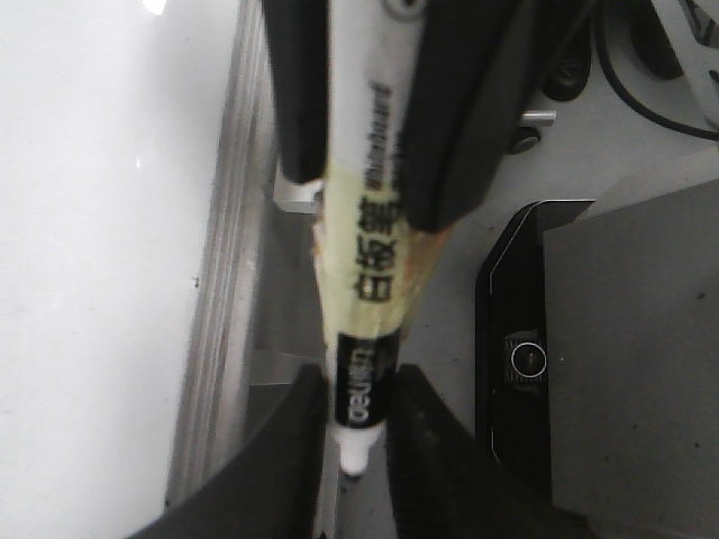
(1) Determine whether the spot at pixel (220, 483) or the spot at pixel (17, 441) is closer to the camera.
A. the spot at pixel (17, 441)
B. the spot at pixel (220, 483)
Solution: B
(2) Quick one: the spot at pixel (210, 63) or the spot at pixel (306, 484), which is farther out from the camera?
A. the spot at pixel (210, 63)
B. the spot at pixel (306, 484)
Solution: A
(3) Checking: how far is the spot at pixel (436, 236) from the spot at pixel (210, 63)?
A. 25.0 centimeters
B. 13.6 centimeters
Solution: B
(4) At what distance from the camera does the spot at pixel (294, 167) appear?
A. 2.4 centimeters
B. 4.3 centimeters
C. 13.9 centimeters
D. 7.7 centimeters
Solution: D
(5) Give me the range from the camera to the spot at pixel (436, 236).
A. 8.3 centimeters
B. 5.6 centimeters
C. 3.8 centimeters
Solution: A
